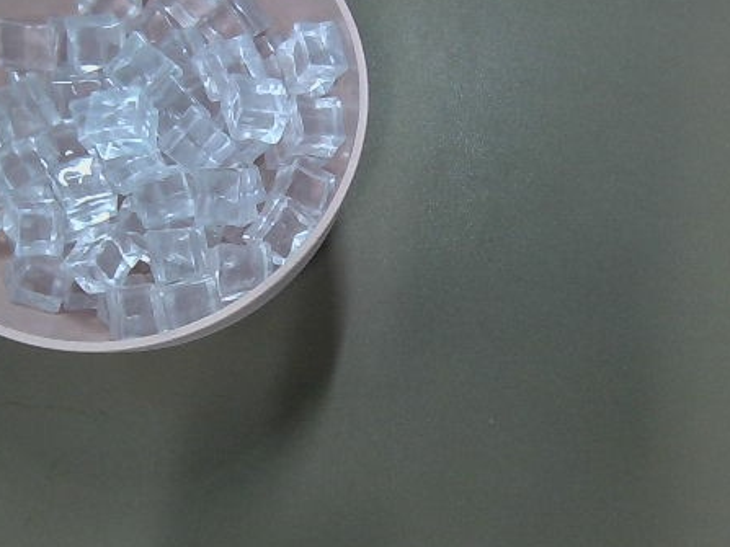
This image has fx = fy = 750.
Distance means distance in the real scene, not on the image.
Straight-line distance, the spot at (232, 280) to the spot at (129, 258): 0.052 metres.
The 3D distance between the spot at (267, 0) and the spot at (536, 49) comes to 0.149 metres.
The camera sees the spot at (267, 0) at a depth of 0.351 metres.
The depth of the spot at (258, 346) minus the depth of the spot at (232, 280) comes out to 0.056 metres.
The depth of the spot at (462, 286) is 0.374 metres.
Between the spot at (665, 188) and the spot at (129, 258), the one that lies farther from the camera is the spot at (665, 188).
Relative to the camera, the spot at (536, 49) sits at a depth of 0.411 metres.
